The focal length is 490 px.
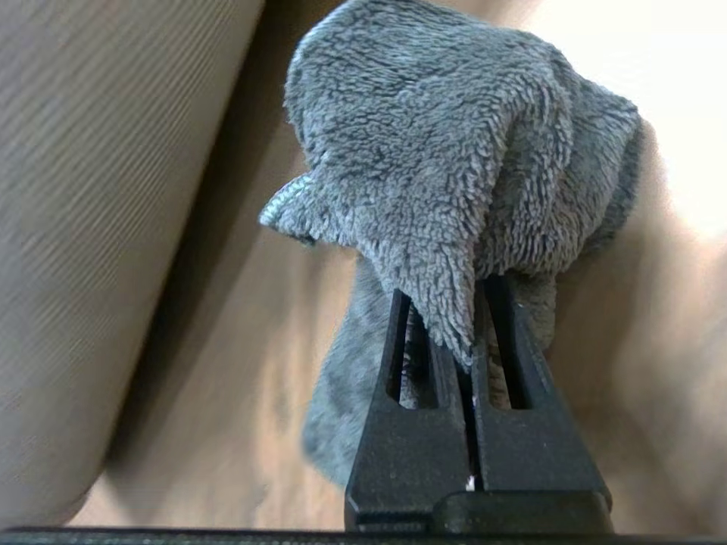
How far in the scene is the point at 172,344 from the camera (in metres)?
0.331

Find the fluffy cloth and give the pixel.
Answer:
(454,152)

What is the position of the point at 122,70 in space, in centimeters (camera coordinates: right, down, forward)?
(-9.4, -7.9, 20.2)

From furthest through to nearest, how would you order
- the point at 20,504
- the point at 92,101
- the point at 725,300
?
the point at 20,504 > the point at 92,101 > the point at 725,300

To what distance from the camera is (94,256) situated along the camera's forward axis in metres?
0.243

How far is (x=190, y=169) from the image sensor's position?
24.8 cm

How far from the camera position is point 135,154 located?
0.737ft

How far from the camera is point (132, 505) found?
0.374 meters

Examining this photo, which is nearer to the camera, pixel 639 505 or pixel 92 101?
pixel 639 505

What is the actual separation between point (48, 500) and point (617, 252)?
0.365m

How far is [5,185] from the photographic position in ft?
0.684

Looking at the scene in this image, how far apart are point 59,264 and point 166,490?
0.610 feet

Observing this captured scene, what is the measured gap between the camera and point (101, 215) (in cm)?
23.3

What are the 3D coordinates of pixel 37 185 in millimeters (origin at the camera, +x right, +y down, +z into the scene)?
(-133, -36, 213)

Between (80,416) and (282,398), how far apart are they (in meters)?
0.132

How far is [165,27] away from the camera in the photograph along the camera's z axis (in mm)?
199

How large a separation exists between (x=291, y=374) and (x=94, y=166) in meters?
0.129

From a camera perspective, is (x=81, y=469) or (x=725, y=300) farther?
(x=81, y=469)
